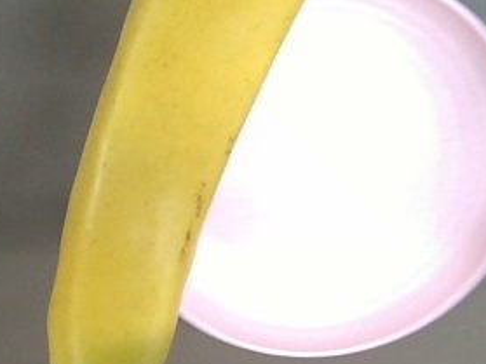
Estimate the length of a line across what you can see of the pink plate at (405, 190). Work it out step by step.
Physical size ≈ 18.9 cm
Opposite edges: (293, 355), (462, 6)
Size in pixels = √((462 − 293)² + (355 − 6)²) = 388 px
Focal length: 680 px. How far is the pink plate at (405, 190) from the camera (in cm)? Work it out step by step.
Distance = focal length × physical size / size in pixels = 680 × 18.9 / 388 = 33.1 cm
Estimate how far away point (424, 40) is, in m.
0.309
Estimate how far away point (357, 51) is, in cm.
31.7
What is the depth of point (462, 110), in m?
0.318
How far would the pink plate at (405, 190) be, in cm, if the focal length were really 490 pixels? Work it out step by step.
Distance = focal length × physical size / size in pixels = 490 × 18.9 / 388 = 23.9 cm
